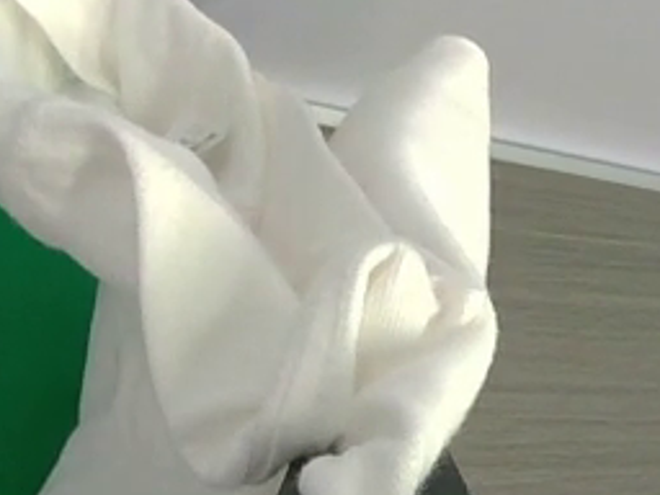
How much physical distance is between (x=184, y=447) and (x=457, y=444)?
40.6 cm

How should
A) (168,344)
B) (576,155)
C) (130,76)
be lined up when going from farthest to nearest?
1. (576,155)
2. (130,76)
3. (168,344)

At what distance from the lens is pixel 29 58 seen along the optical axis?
0.174 meters

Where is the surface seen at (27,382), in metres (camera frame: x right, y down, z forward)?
(-0.108, 0.049, 0.370)

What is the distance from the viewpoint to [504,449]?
0.540 metres

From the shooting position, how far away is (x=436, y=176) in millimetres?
154

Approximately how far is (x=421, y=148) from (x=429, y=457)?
51 millimetres

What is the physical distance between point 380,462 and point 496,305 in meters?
0.451

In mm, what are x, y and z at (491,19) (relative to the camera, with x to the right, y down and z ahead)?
(74, -103, 464)

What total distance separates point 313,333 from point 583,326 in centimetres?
48.0

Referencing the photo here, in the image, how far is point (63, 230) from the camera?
0.164 metres

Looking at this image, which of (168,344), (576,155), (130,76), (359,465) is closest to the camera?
(359,465)

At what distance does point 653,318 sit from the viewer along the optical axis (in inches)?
24.17

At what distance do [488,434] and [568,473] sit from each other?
0.057 metres

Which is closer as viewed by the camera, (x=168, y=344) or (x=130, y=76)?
(x=168, y=344)

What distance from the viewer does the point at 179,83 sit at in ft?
0.561

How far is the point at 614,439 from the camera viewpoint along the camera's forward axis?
0.576m

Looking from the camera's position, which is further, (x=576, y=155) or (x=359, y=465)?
(x=576, y=155)

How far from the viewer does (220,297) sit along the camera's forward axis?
0.462 feet

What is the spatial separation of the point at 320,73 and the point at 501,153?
0.132m

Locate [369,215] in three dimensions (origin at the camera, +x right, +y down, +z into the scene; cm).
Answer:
(0.6, -0.4, 14.5)

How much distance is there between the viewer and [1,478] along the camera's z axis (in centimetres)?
35.8
